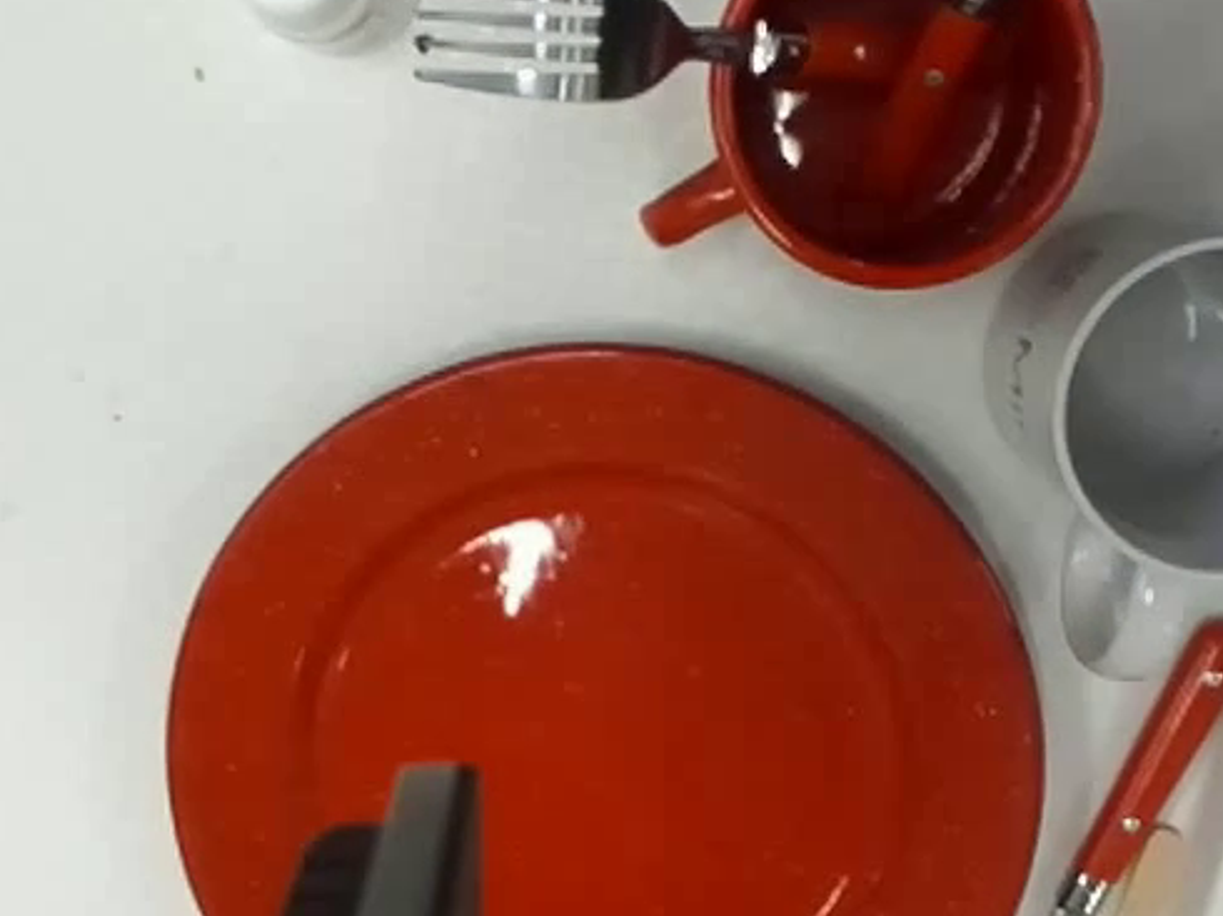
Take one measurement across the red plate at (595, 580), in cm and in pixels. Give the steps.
Real span: about 25.2 cm
Edges: (218, 561), (1016, 893)
Span in the image = sqrt((1016 - 218)^2 + (893 - 561)^2) = 864 px
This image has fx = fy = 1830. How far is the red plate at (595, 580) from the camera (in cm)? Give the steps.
Depth = focal length * real span / span in the image = 1830 * 25.2 / 864 = 53.4 cm
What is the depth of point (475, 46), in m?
0.382
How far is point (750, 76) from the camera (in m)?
0.436
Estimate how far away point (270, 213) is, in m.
0.515
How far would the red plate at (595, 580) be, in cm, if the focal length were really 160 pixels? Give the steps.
Depth = focal length * real span / span in the image = 160 * 25.2 / 864 = 4.7 cm
